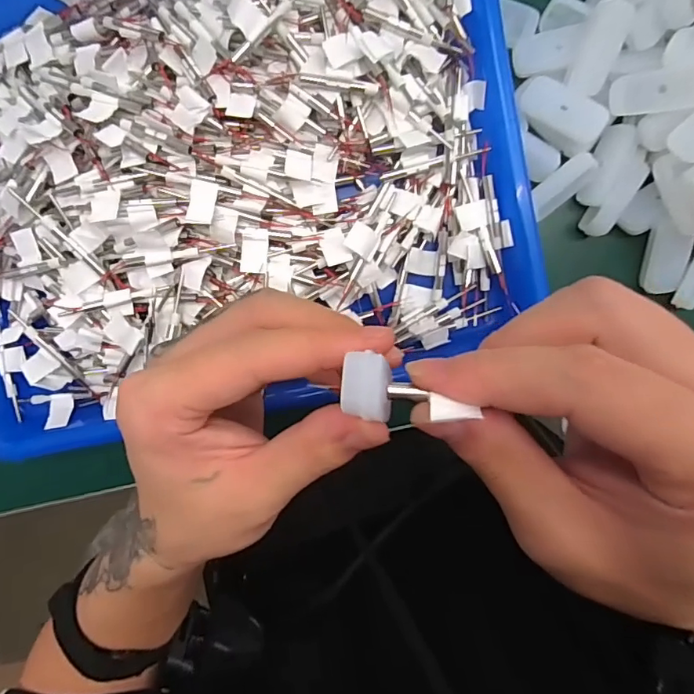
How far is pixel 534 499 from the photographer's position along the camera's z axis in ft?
0.51

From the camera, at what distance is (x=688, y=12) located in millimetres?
250

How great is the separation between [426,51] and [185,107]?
0.413 ft

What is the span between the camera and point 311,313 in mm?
168

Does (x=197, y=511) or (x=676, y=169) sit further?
(x=676, y=169)

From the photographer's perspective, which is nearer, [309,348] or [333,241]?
[309,348]

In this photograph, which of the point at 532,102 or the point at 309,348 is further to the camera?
the point at 532,102

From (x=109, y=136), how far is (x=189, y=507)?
7.03 inches

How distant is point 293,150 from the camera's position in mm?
257

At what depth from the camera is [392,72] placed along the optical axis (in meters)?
0.24

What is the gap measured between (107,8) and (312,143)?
12.8 centimetres

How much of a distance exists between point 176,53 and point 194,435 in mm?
191

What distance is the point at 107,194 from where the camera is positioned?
0.24 meters

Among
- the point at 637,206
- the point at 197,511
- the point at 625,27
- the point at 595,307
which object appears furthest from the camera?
the point at 637,206

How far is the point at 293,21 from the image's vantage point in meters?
0.24

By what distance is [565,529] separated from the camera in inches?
6.07

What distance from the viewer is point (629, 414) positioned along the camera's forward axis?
128 mm

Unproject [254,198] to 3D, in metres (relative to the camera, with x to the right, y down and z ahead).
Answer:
(-0.048, -0.077, 0.250)

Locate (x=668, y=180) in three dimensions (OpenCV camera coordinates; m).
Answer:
(0.159, -0.084, 0.263)

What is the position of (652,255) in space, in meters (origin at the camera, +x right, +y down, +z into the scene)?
(0.162, -0.050, 0.284)

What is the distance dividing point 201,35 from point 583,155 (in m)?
0.20

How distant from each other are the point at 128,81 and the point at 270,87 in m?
0.07

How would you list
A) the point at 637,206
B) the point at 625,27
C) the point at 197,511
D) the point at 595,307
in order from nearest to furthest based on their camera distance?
the point at 595,307
the point at 197,511
the point at 625,27
the point at 637,206
